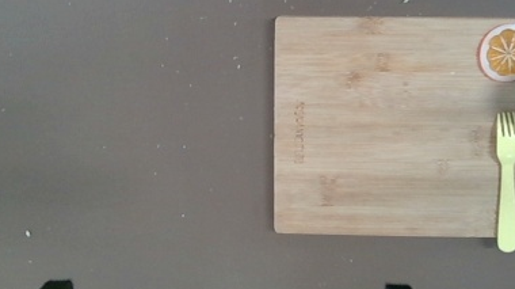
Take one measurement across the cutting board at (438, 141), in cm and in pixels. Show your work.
Physical size ≈ 24.0 cm
Edges: (437, 237), (440, 17)
Apparent size = √((440 − 437)² + (237 − 17)²) = 220 px
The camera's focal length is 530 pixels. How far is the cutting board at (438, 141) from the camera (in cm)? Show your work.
Distance = focal length × physical size ÷ apparent size = 530 × 24.0 ÷ 220 = 57.8 cm
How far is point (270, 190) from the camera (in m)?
0.587
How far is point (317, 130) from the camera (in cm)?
55.4
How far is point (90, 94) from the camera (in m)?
0.571
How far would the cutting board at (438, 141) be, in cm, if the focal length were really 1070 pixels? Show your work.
Distance = focal length × physical size ÷ apparent size = 1070 × 24.0 ÷ 220 = 116.7 cm
